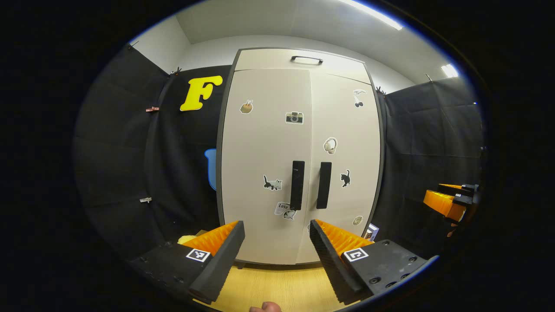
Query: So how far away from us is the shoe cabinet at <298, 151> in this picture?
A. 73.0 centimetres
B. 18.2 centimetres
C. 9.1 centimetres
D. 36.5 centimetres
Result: D.
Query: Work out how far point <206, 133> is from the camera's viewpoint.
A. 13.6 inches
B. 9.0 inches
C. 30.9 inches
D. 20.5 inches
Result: C.
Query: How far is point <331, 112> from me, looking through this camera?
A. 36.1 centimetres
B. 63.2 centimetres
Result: A.
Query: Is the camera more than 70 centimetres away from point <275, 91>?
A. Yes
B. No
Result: B.
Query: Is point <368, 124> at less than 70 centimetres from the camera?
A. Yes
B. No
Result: A.
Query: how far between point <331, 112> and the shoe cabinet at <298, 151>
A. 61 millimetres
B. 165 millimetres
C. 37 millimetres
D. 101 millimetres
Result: B.
